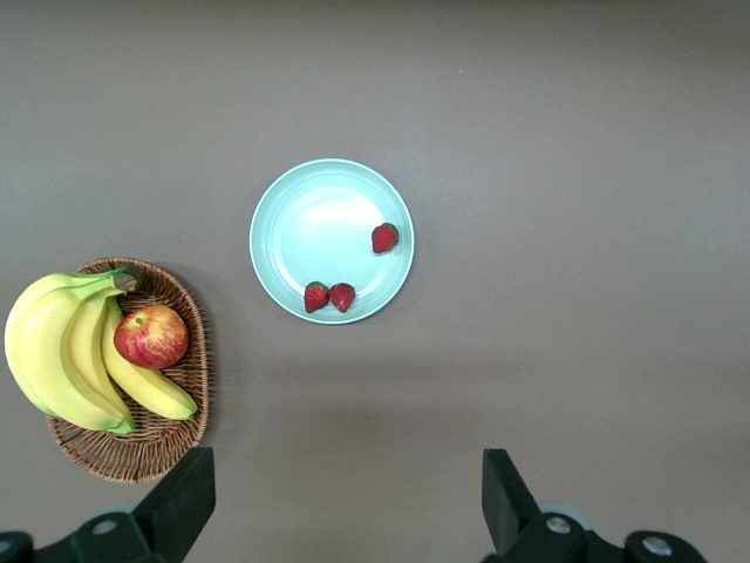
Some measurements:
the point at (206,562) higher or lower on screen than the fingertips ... lower
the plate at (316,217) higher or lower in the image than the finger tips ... higher
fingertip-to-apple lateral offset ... 10 inches left
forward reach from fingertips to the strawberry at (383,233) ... 15 inches
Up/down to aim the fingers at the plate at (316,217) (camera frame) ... up
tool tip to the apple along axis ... 14 inches
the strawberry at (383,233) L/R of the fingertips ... right
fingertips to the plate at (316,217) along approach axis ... 16 inches
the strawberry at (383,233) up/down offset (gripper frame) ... 4 inches up
